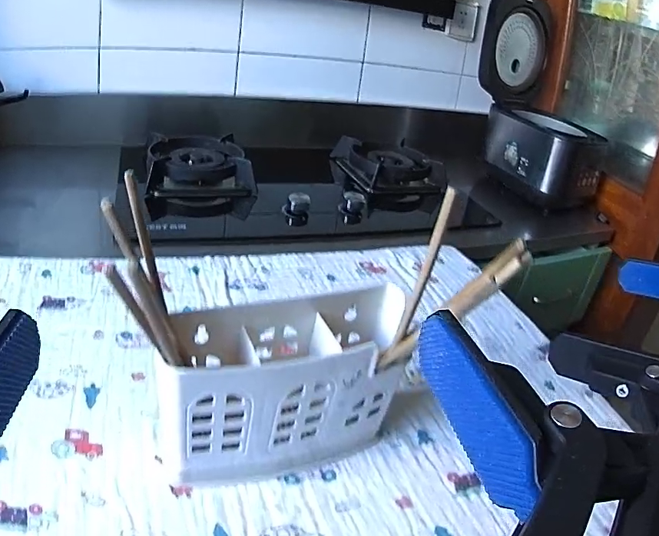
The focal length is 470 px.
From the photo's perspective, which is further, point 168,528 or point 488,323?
point 488,323

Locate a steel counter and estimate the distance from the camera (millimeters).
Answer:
(41,200), 710 millimeters

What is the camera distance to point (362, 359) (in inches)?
13.05

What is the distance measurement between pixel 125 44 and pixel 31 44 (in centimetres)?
22.7

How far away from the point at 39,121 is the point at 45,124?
0.016 meters

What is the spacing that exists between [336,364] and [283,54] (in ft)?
3.084

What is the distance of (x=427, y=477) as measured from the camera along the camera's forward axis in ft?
1.311

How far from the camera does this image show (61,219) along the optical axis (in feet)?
2.228

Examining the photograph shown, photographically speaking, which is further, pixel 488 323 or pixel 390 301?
pixel 488 323

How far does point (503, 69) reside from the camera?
1107 mm

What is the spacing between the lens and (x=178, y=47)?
0.956 metres

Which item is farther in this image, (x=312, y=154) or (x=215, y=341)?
(x=312, y=154)

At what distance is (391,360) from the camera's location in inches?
14.00

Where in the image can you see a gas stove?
(286, 184)

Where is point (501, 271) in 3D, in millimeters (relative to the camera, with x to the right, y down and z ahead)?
(106, 5, 280)

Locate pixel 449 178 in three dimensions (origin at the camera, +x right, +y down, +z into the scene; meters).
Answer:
(0.304, -0.211, 1.142)

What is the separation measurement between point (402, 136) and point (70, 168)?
86.0 centimetres

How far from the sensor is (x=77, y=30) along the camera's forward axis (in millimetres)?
844

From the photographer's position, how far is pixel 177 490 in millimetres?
344
